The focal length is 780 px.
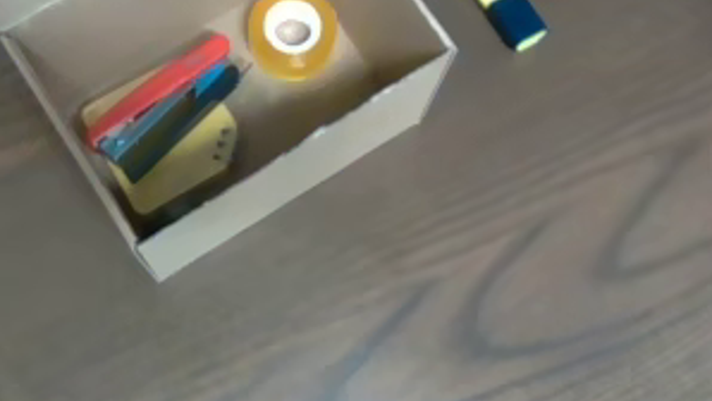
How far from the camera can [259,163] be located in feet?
1.58

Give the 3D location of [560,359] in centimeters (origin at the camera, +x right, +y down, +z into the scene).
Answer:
(11.9, 9.5, 47.3)

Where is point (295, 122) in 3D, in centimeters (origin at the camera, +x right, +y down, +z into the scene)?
(-4.0, -4.8, 49.3)

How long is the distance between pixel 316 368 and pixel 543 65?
0.24 m

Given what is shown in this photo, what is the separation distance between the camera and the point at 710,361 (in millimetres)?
484

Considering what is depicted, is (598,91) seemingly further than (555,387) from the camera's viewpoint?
Yes

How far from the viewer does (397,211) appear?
1.598 feet

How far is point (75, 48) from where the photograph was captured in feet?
1.43

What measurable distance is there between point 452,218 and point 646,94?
0.495 ft

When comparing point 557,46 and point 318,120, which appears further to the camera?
point 557,46

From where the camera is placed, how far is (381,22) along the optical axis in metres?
0.47

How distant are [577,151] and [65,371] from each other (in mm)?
342

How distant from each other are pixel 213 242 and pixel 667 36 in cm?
32.2

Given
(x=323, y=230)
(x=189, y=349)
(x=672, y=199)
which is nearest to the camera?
(x=189, y=349)

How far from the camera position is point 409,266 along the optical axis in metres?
0.48

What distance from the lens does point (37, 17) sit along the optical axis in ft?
1.28

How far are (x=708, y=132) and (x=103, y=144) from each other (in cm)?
37.5

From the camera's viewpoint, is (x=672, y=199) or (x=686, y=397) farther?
(x=672, y=199)

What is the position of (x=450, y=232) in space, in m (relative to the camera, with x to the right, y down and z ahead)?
(0.056, 0.021, 0.487)

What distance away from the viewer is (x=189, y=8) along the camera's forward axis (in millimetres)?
476

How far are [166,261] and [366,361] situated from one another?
132 millimetres

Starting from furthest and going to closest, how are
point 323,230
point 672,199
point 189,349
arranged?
point 672,199, point 323,230, point 189,349

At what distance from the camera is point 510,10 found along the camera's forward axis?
515 millimetres
